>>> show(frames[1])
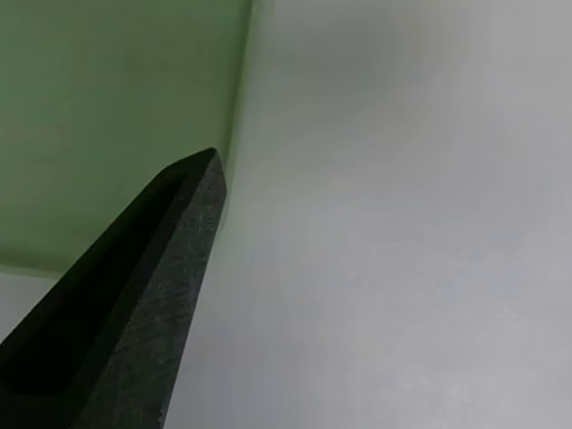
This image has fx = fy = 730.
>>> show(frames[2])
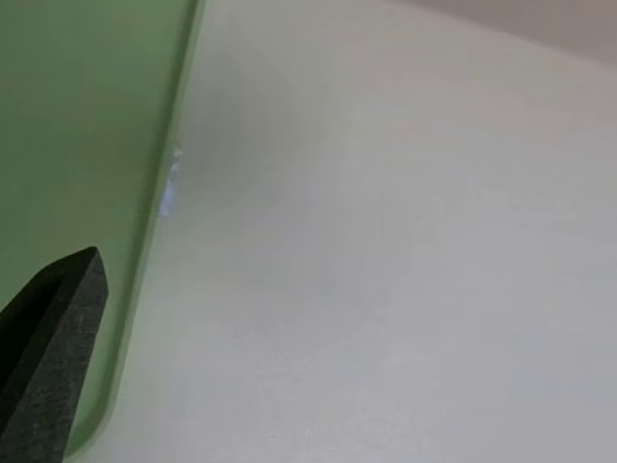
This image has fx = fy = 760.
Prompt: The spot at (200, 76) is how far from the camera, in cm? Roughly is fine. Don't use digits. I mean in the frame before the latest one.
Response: twenty-nine centimetres

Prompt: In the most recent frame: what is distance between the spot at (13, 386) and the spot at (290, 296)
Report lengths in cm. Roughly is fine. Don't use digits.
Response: twenty-three centimetres

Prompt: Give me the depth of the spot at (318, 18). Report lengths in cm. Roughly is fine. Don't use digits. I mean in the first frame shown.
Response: twenty-nine centimetres

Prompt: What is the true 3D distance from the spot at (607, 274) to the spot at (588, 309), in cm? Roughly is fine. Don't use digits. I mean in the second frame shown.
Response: two centimetres

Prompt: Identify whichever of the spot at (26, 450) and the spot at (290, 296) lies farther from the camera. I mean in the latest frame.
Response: the spot at (290, 296)

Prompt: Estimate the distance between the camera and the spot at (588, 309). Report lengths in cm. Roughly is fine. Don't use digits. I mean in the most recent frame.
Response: thirty-four centimetres

